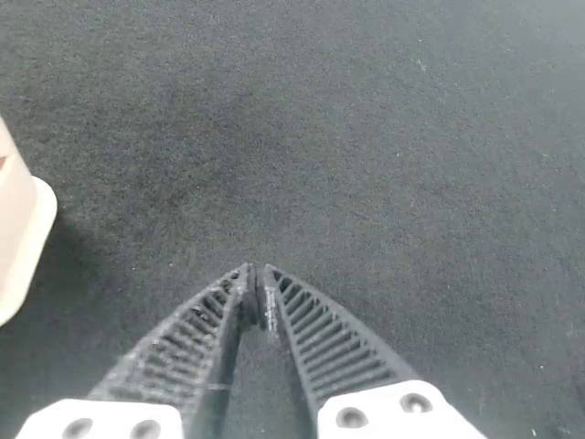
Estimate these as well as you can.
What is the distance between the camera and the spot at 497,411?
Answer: 6.9 in
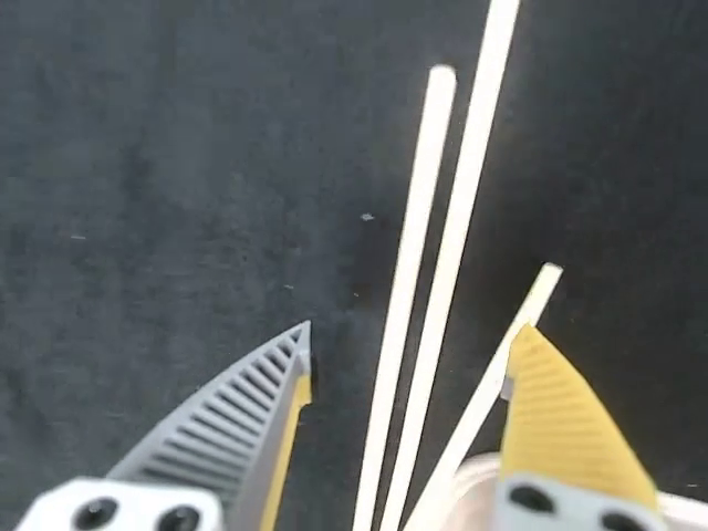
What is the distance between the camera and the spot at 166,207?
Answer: 5.0 in
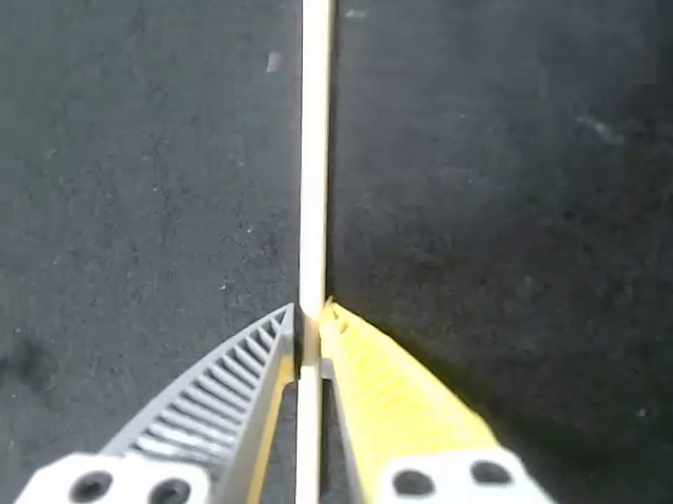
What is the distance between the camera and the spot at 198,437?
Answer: 3.3 in
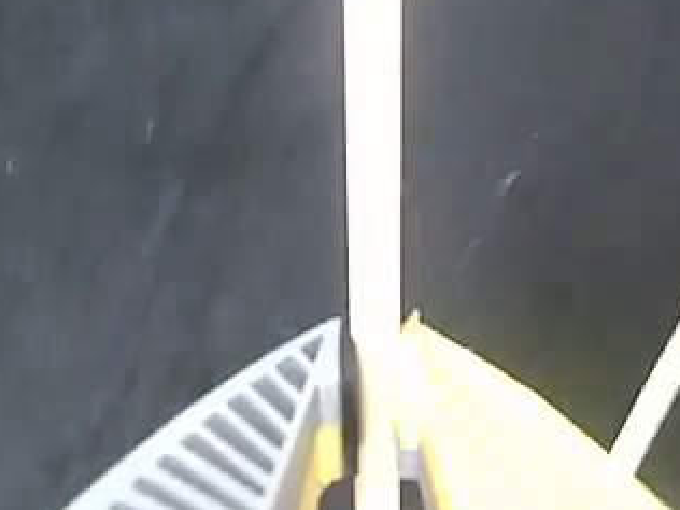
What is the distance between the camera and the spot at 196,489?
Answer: 4.0 in
